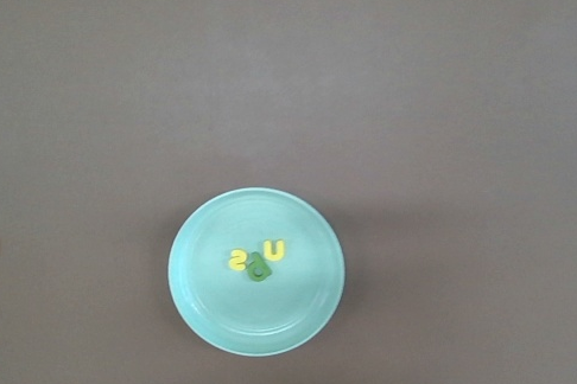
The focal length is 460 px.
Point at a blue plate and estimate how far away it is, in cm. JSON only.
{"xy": [257, 267], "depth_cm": 53.9}
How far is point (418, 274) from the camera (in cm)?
54.8
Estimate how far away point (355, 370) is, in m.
0.569
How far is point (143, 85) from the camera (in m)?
0.502
